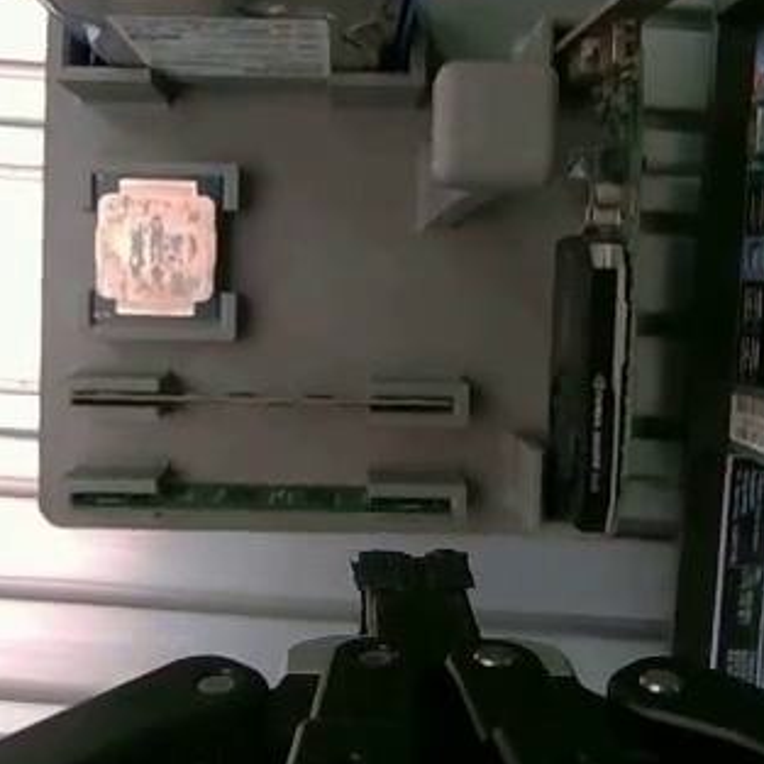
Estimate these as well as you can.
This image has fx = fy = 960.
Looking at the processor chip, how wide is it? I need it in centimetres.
Somewhere near 4.3 cm.
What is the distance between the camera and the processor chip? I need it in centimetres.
The camera is 34.8 cm from the processor chip.
